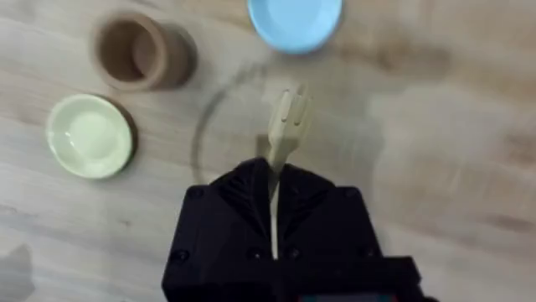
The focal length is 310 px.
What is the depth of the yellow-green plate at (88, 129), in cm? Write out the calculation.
Real size ~ 8.1 cm
Opposite edges: (57, 104), (121, 168)
Size in the image = sqrt((121 - 57)**2 + (168 - 104)**2) = 91 px
Distance from the camera = focal length * real size / size in the image = 310 * 8.1 / 91 = 27.6 cm
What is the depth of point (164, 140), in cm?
29.7
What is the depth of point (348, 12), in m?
0.268
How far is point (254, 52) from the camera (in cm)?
27.8
